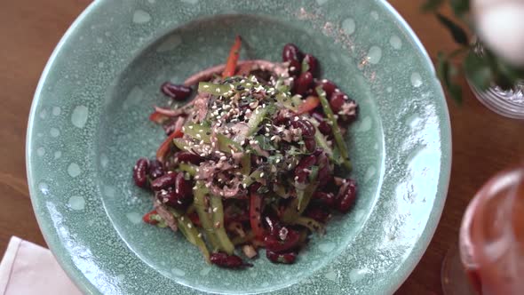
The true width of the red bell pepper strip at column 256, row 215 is 5 mm.
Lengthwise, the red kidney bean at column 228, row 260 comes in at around 20 mm.
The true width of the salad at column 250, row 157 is 96 mm.
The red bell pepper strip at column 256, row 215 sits 388 mm from the camera.
